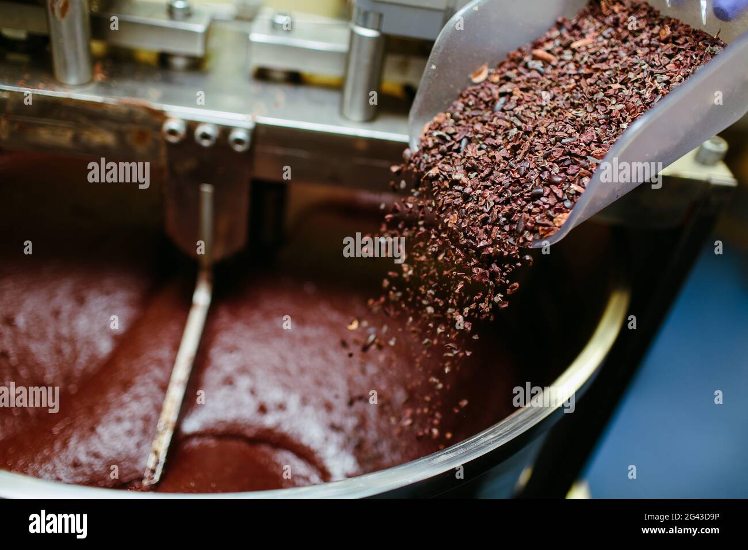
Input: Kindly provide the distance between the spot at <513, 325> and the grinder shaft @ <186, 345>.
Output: 20.1 centimetres
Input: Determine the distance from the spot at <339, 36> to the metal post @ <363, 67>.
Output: 4.2 centimetres
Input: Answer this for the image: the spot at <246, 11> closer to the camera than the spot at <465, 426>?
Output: no
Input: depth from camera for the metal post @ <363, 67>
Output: 54.0 centimetres
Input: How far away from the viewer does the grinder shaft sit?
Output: 57.2 centimetres
